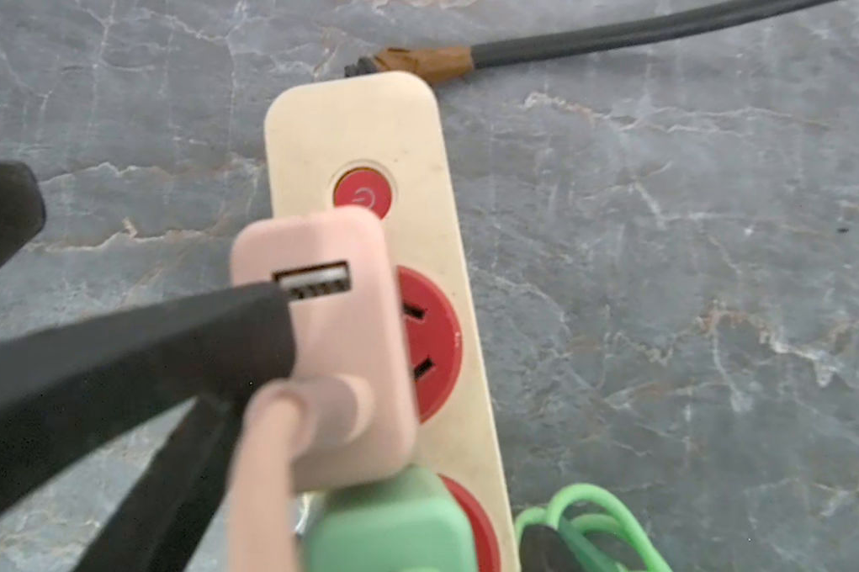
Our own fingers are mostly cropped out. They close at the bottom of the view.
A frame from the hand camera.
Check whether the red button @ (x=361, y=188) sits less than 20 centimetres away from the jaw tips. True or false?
true
